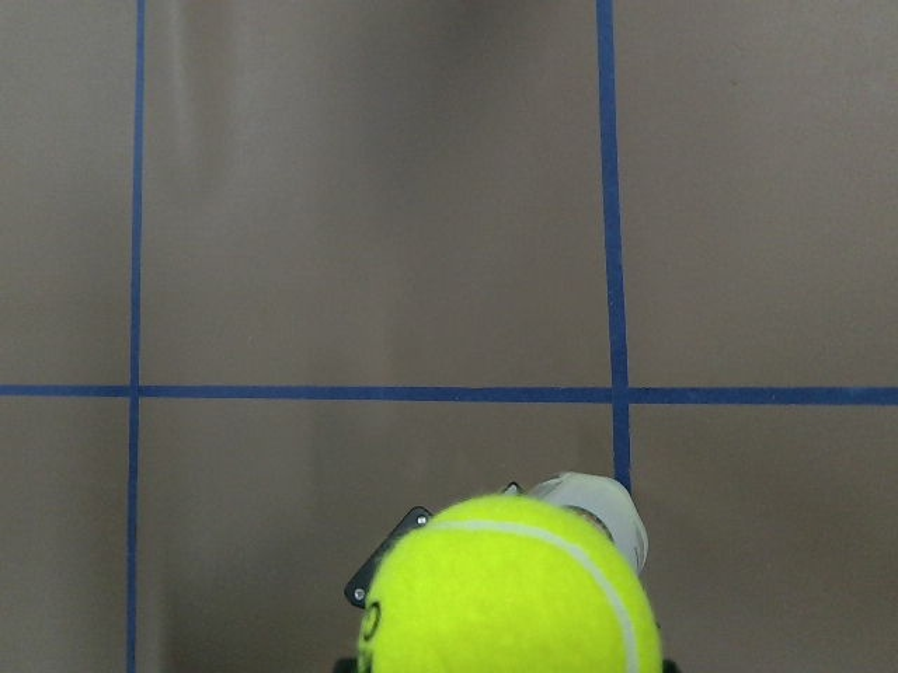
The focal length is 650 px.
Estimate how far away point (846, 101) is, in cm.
36.2
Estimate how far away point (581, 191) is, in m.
0.415
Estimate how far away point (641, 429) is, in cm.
39.5
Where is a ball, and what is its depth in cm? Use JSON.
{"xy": [510, 585], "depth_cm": 13.0}
